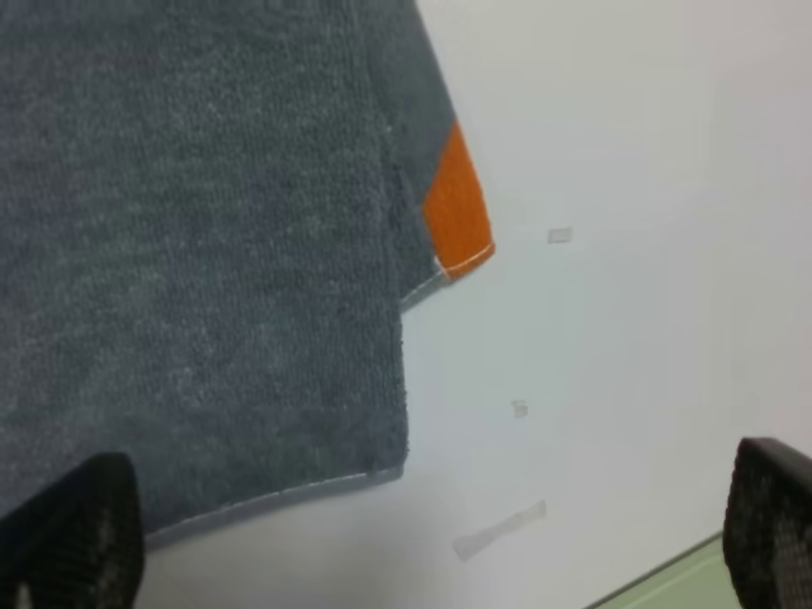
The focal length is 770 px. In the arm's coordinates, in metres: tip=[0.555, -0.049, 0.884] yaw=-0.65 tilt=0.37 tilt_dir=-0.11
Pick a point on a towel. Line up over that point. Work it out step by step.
Towel: at (204, 254)
Where the gripper would land: (269, 313)
Offset right in the picture: about -0.019 m
Offset up in the picture: about 0.020 m
Picture right, in the arm's axes = (cos(yaw), sin(yaw)) = (cos(-0.65), sin(-0.65)) = (0.796, -0.605)
Picture up, in the arm's axes = (-sin(yaw), cos(yaw)) = (0.605, 0.796)
Move = offset right * picture right + offset up * picture up = -0.019 * (0.796, -0.605) + 0.020 * (0.605, 0.796) = (-0.003, 0.027) m
Goal = tip + move = (0.555, -0.049) + (-0.003, 0.027) = (0.552, -0.022) m
Length of the move = sqrt((-0.003)^2 + 0.027^2) = 0.027 m
Already lined up (within 0.02 m)? 0.027 >= 0.02, so no
